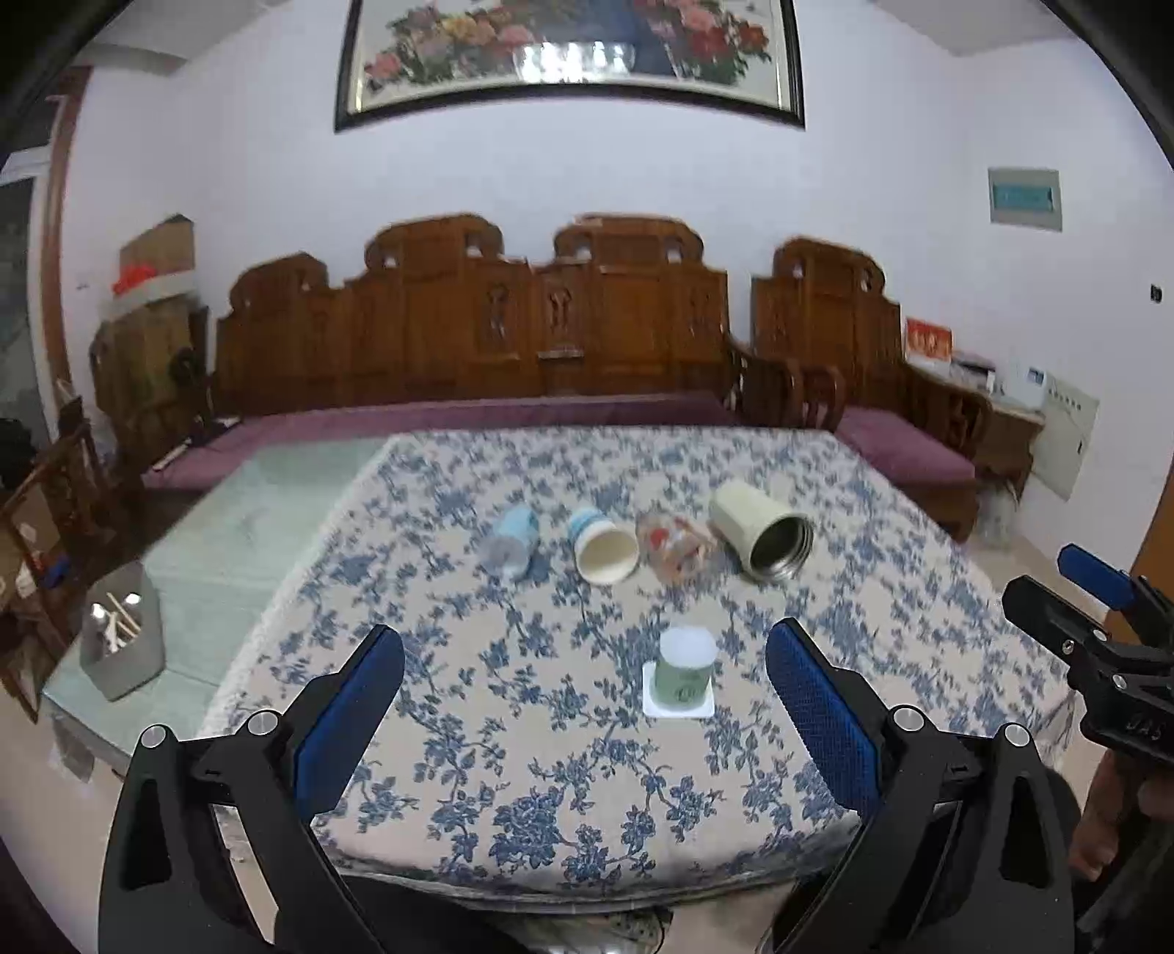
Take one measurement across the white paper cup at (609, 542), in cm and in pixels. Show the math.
Actual size ≈ 7.1 cm
Opposite edges: (574, 552), (635, 536)
Size in the image = sqrt((635 - 574)^2 + (552 - 536)^2) = 63 px
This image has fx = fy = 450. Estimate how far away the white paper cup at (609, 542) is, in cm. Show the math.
Distance from the camera = focal length * actual size / size in the image = 450 * 7.1 / 63 = 50.7 cm
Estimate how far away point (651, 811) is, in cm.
27.2
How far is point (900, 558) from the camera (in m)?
0.529
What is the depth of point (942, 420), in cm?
124.5
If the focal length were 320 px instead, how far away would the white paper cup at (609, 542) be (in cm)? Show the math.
Distance from the camera = focal length * actual size / size in the image = 320 * 7.1 / 63 = 36.1 cm
